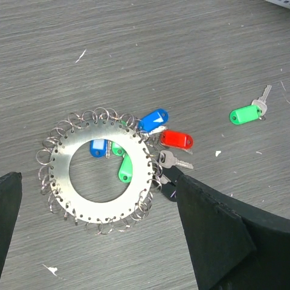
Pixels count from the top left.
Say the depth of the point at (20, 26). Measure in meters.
0.342 m
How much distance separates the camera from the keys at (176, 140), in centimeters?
37.6 cm
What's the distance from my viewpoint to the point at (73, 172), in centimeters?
34.2 cm
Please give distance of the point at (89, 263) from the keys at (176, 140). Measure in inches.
8.0 in
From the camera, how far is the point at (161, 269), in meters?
0.360 m
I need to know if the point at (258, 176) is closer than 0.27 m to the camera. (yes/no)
No
